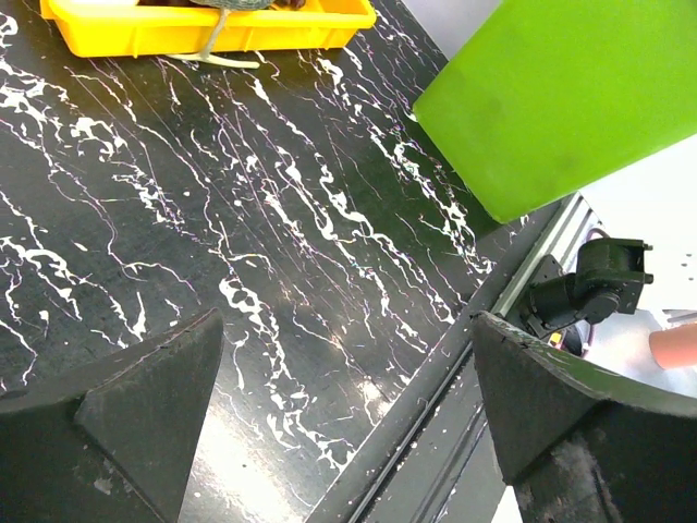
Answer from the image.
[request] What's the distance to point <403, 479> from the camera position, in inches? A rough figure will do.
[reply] about 16 in
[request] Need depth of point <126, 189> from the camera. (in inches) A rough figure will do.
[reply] about 15 in
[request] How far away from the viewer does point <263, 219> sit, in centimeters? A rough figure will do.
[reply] about 43 cm
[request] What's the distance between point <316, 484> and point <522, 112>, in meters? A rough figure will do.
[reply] about 0.47 m
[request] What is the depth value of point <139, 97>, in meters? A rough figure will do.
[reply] about 0.41 m
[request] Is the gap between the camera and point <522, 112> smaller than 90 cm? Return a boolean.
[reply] true
